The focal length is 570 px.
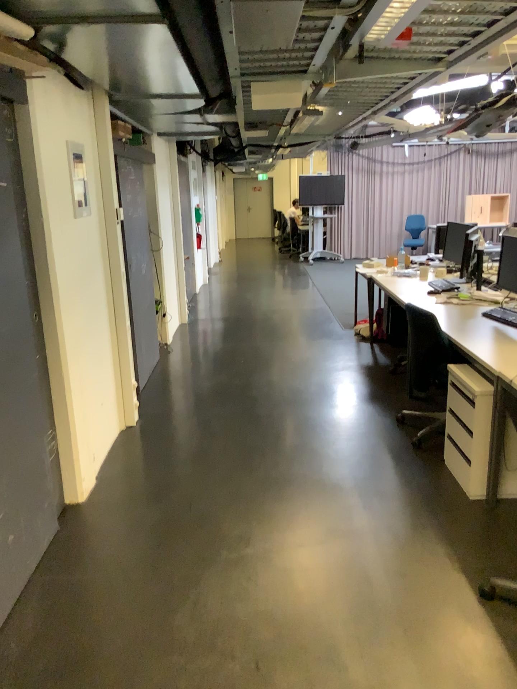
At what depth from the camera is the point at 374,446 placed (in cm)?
364

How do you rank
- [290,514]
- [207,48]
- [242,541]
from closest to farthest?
[207,48] → [242,541] → [290,514]

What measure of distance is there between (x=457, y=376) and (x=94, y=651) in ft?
6.92

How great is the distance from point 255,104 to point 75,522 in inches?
90.6

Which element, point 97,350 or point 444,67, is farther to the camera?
point 97,350

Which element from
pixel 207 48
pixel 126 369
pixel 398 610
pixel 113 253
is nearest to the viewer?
pixel 398 610

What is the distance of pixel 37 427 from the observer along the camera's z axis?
2586 mm

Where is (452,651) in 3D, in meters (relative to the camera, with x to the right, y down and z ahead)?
(0.69, 1.12, 2.03)

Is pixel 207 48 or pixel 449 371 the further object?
pixel 449 371

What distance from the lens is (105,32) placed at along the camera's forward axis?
276 centimetres

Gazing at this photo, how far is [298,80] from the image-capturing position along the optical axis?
2.64m

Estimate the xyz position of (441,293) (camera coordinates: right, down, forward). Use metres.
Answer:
(1.41, -0.33, 4.36)

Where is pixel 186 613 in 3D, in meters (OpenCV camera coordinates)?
(-0.28, 1.09, 2.25)

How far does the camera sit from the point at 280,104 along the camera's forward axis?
292cm

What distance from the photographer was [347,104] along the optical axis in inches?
146

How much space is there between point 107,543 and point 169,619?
2.05 ft

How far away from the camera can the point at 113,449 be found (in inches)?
148

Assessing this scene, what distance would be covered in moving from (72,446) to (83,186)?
150 cm

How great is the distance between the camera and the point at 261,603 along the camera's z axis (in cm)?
229

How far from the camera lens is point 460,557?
99.8 inches

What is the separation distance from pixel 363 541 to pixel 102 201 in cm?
258

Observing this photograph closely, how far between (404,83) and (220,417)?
2.52 meters

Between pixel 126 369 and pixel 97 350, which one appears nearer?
pixel 97 350
